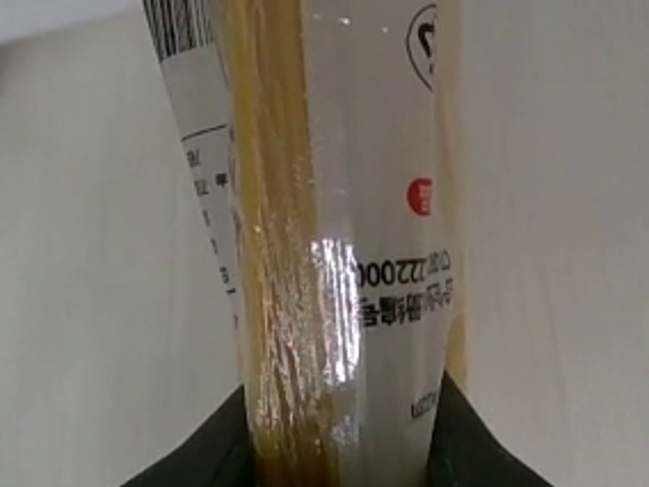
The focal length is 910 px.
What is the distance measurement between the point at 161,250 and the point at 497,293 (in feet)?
0.310

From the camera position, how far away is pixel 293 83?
9.7cm

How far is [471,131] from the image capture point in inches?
9.13

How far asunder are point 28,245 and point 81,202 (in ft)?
0.065

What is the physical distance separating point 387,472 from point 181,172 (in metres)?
0.175

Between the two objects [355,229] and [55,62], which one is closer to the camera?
[355,229]

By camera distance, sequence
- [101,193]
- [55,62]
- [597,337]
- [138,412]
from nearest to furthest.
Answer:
[597,337] → [138,412] → [101,193] → [55,62]

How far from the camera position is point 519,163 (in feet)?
0.734

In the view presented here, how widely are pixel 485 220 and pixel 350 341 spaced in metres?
0.130

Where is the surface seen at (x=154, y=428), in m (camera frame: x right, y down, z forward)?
(-0.043, 0.047, 0.232)

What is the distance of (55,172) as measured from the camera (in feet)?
0.907

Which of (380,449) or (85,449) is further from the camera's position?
(85,449)

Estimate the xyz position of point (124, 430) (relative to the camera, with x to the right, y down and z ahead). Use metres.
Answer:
(-0.051, 0.048, 0.235)

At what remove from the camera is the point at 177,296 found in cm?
24.4

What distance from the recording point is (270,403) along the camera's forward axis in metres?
0.100

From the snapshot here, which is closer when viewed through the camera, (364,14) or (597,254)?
(364,14)

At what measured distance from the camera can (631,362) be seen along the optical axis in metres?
0.197

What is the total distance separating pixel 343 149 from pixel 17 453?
0.181 m

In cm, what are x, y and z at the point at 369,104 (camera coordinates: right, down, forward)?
(0.5, -1.5, 9.7)

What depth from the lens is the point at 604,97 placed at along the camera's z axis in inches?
8.77

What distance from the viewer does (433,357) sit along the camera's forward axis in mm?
100

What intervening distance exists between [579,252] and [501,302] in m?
0.022

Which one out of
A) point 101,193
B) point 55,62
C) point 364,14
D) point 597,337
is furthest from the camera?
point 55,62
